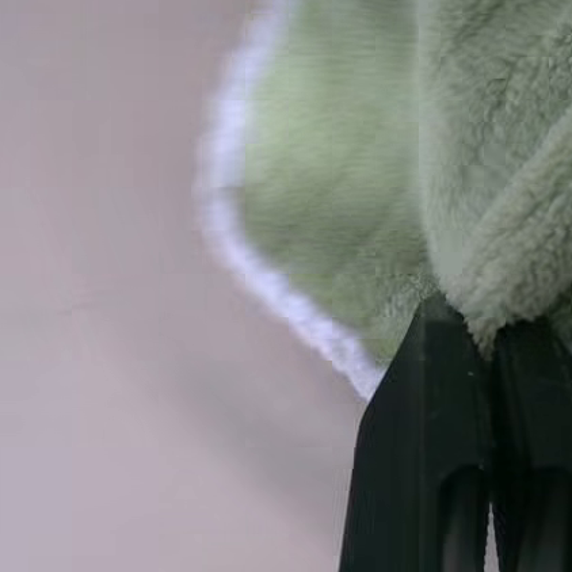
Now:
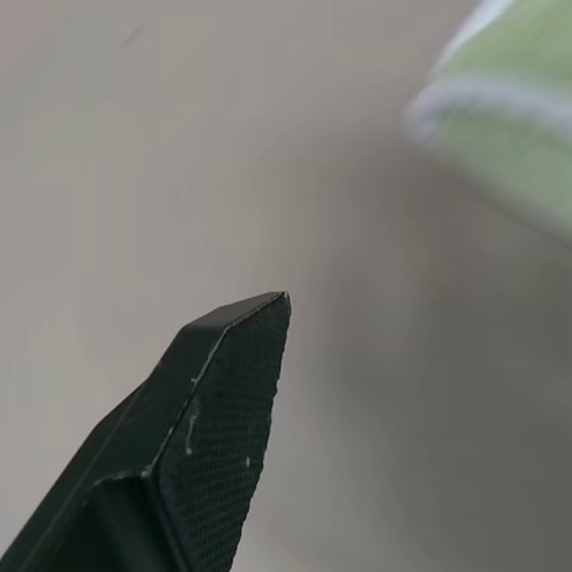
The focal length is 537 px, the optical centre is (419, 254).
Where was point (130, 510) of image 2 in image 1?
on the gripper
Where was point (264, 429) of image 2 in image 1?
on the gripper
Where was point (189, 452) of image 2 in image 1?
on the gripper
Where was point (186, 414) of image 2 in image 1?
on the gripper
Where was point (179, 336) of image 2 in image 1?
on the gripper
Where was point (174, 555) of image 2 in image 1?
on the gripper
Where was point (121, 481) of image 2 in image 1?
on the gripper
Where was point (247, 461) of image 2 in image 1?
on the gripper
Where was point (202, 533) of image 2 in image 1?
on the gripper
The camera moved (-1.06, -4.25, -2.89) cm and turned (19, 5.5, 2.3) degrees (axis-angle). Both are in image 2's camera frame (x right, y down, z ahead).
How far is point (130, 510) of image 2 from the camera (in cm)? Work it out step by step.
Match in image 1: it moves with the camera, so can't triangulate
Depth ≈ 5.7 cm
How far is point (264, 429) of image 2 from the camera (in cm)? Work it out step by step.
Match in image 1: it moves with the camera, so can't triangulate
Depth ≈ 8.8 cm
